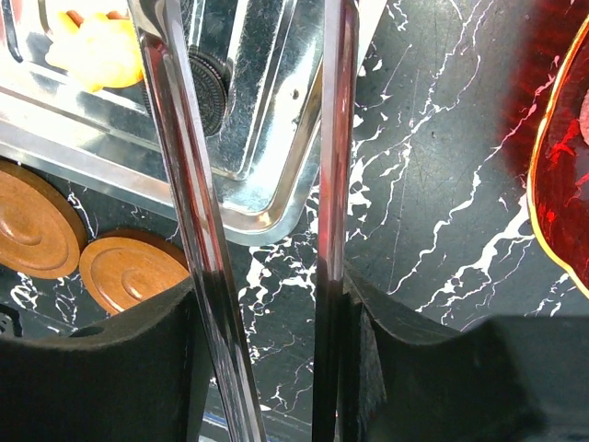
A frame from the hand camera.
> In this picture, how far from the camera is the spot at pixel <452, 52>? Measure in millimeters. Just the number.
173
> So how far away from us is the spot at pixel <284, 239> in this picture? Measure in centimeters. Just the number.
25.5
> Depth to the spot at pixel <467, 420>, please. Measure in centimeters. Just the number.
4.2
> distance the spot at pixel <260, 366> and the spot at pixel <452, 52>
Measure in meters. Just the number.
0.301
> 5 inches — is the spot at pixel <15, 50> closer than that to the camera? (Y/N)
N
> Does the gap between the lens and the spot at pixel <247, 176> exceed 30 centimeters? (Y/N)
N
